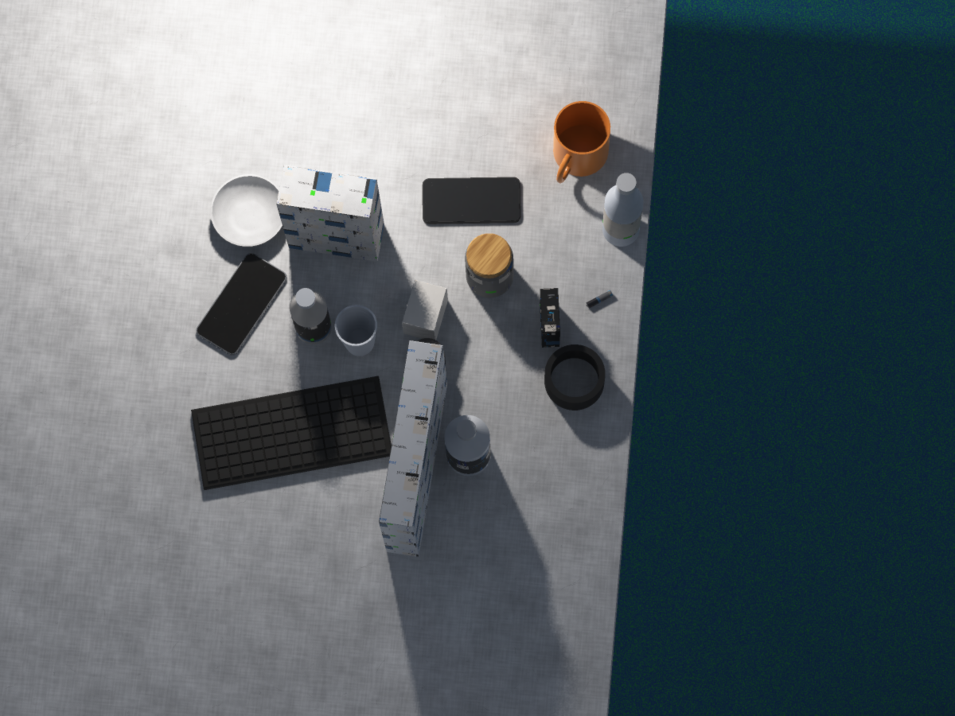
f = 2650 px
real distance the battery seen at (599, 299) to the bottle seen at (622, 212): 0.2 m
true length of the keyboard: 0.3 m
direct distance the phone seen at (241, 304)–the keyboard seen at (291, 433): 0.2 m
